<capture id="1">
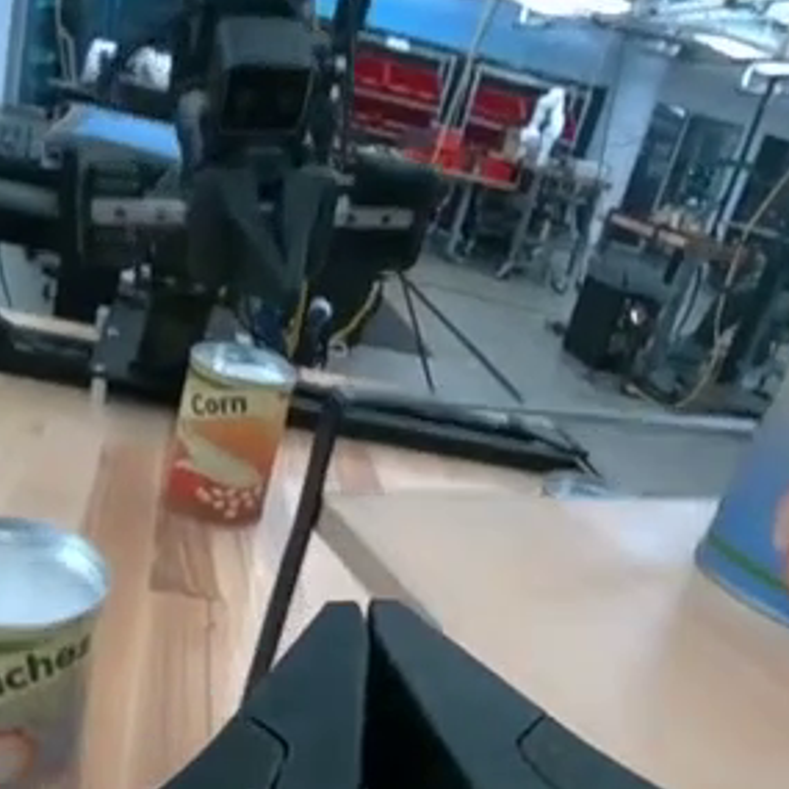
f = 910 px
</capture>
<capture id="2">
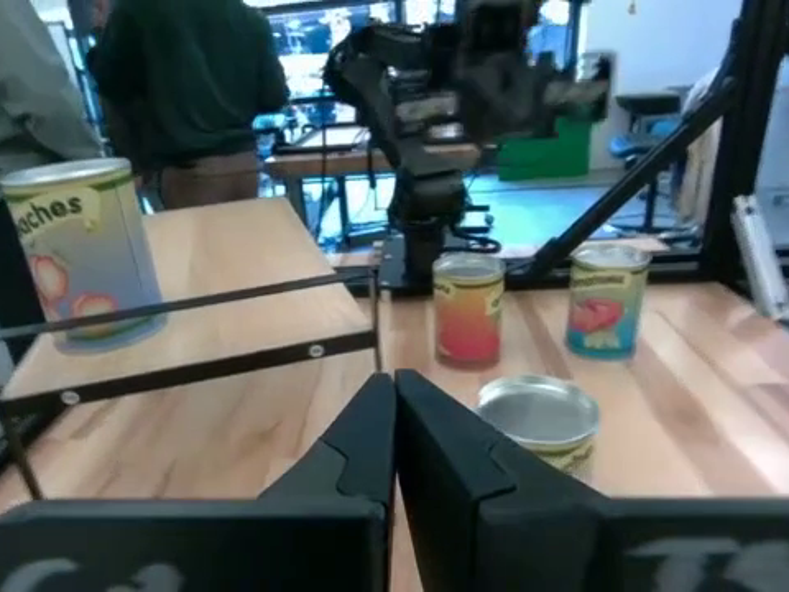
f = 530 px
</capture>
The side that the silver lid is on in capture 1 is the left.
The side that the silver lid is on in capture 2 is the right.
